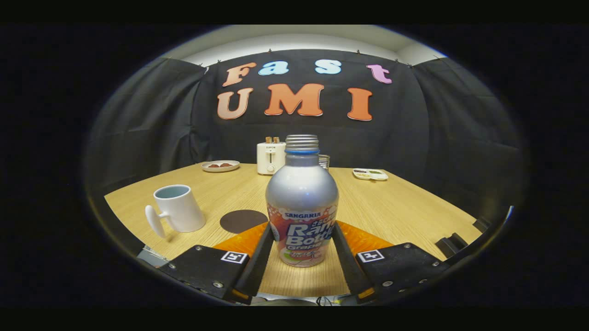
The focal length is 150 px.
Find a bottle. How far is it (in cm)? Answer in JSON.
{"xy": [301, 202], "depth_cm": 10.8}
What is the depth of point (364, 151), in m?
0.89
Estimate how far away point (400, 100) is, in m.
0.77
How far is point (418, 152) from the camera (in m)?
0.81
